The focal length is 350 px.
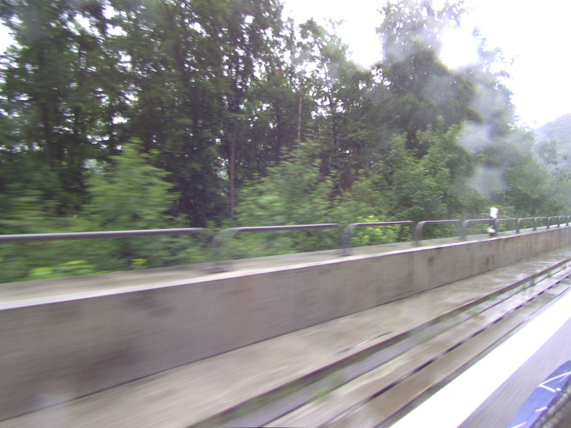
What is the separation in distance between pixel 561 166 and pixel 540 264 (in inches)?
1416

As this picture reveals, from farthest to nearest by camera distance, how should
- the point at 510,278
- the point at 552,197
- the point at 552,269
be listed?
the point at 552,197
the point at 552,269
the point at 510,278

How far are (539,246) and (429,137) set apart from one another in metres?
9.23

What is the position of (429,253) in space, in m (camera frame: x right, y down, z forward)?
(2.37, 0.63, 6.00)

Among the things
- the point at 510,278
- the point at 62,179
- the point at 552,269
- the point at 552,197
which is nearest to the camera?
the point at 510,278

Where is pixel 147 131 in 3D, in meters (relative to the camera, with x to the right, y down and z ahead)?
(-8.02, -4.57, 20.04)

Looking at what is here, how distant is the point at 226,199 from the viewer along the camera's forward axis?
18.9m

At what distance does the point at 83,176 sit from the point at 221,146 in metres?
8.94

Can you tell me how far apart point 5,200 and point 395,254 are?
14.8 m

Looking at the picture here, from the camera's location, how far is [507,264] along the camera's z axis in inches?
346

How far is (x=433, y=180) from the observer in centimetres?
1623

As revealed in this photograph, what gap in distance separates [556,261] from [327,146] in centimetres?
1789

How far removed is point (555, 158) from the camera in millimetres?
37104

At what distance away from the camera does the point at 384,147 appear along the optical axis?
88.6 feet

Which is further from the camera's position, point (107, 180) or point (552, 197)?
point (552, 197)

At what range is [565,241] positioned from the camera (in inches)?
551

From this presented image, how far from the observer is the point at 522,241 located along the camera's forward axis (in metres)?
9.82

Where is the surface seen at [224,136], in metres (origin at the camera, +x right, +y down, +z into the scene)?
(-3.38, -4.15, 19.36)

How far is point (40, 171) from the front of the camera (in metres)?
13.8

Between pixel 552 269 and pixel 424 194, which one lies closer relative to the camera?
pixel 552 269

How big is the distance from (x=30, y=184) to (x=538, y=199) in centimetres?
3641

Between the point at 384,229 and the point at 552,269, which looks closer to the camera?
the point at 552,269

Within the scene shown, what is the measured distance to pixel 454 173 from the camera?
18.9 m
